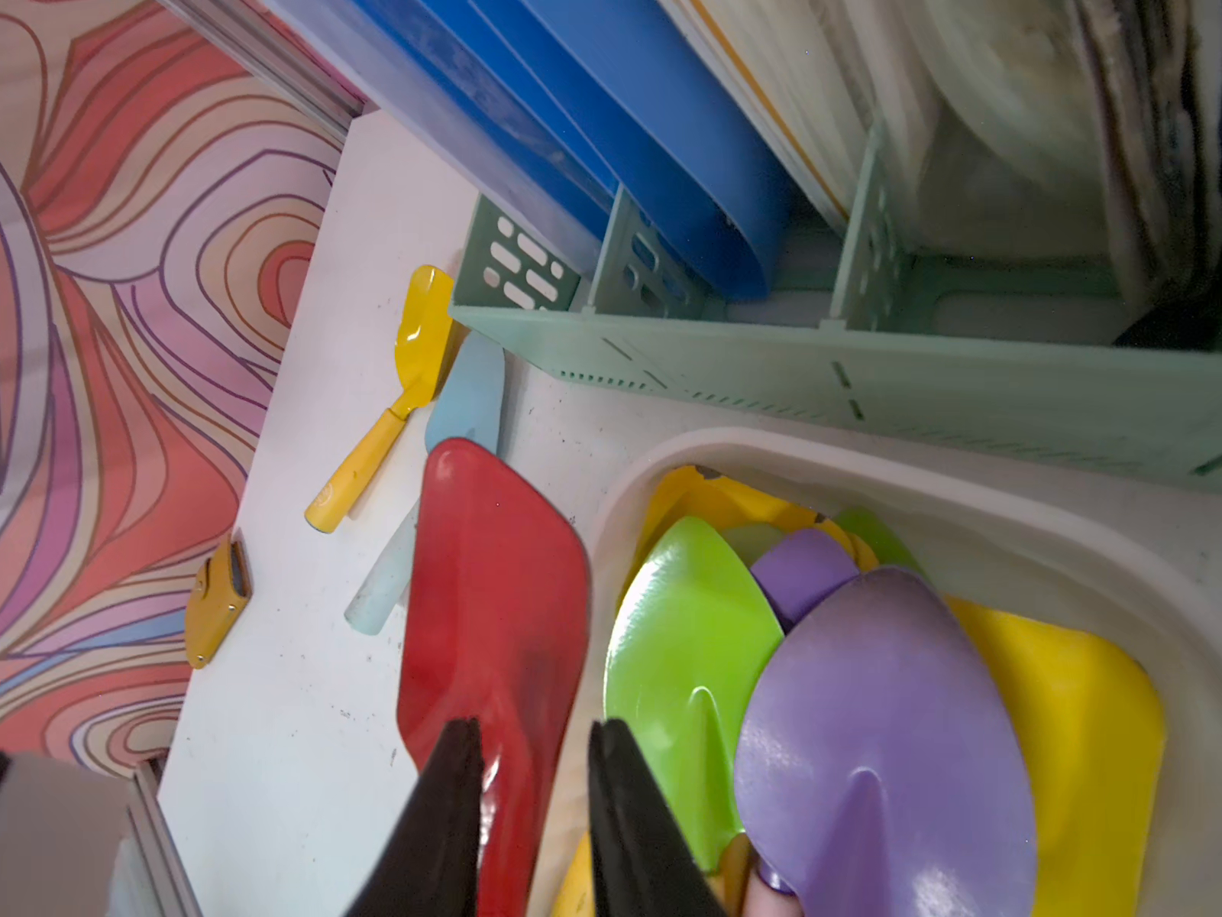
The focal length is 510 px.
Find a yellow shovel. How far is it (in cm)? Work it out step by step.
Position in the image: (424, 332)
Opposite edges: (336, 527), (450, 277)
Size in the image = √((450 − 336)² + (527 − 277)²) = 275 px
Physical size ≈ 19.2 cm
Distance from the camera = focal length × physical size ÷ size in the image = 510 × 19.2 ÷ 275 = 35.6 cm
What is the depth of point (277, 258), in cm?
58.0
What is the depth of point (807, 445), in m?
0.16
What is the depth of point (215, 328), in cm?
55.2
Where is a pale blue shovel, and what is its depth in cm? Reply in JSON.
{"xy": [470, 403], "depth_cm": 33.8}
